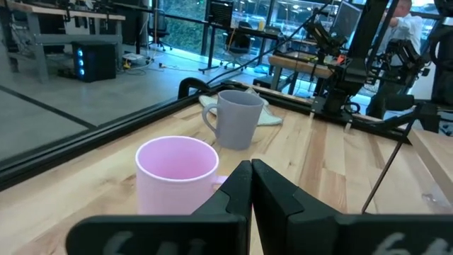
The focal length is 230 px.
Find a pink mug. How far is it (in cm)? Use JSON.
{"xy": [177, 170], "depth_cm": 28.4}
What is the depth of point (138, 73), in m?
3.598
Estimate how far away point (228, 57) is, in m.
4.599
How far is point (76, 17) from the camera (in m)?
2.709
